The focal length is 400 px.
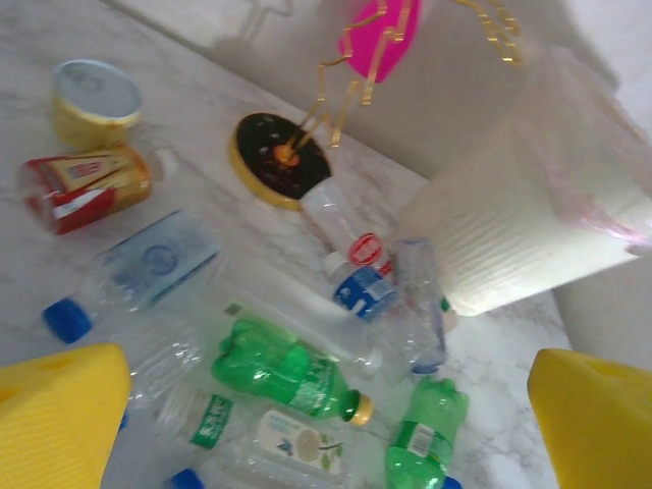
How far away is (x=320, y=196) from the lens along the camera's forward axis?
1.593ft

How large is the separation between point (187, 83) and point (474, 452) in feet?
2.020

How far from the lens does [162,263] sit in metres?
0.337

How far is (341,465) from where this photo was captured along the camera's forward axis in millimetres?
330

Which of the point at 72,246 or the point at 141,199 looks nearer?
the point at 72,246

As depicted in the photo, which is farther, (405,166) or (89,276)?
(405,166)

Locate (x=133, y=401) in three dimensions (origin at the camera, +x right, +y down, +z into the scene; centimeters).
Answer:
(-15.5, 12.9, 32.2)

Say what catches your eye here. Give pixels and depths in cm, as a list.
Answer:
- green bottles (290,372): 35.3 cm

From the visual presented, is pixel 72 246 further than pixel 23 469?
Yes

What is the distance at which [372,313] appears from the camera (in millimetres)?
443

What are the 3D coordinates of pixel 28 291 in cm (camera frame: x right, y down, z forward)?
(-24.1, 4.0, 32.1)

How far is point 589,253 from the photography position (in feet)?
1.482

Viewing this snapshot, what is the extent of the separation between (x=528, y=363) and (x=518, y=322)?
7.5cm

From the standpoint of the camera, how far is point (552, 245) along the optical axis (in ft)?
1.509

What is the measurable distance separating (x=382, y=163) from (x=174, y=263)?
47.0 centimetres

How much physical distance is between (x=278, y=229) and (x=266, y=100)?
23.8 cm

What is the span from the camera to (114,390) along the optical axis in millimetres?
89

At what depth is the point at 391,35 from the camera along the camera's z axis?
0.384 m
